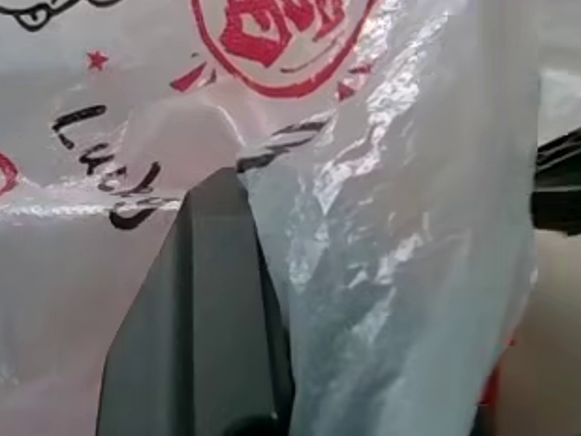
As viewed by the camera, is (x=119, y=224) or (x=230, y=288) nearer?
(x=230, y=288)

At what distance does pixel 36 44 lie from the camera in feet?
0.434

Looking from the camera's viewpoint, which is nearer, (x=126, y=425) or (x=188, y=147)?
(x=126, y=425)

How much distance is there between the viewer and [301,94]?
13.0 cm

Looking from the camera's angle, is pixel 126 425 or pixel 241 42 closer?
pixel 126 425

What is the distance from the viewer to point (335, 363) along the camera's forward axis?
6.5cm

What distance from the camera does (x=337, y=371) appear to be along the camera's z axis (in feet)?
0.212

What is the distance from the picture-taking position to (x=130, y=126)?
0.130 m

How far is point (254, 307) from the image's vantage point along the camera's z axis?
0.068 m

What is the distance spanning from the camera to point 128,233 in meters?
0.114

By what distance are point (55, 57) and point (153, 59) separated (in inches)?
0.72

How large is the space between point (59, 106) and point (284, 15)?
1.79 inches

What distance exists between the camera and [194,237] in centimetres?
7.6

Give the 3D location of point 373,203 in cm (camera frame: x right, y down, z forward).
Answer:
(0.8, -0.1, 7.2)

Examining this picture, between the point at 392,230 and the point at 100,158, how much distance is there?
0.073m

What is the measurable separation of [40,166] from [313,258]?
7.5 centimetres

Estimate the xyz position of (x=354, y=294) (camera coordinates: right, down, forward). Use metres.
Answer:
(0.005, 0.006, 0.067)

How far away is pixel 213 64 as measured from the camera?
13.4 cm

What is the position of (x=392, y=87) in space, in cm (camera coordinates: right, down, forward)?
(1.1, -1.4, 8.1)
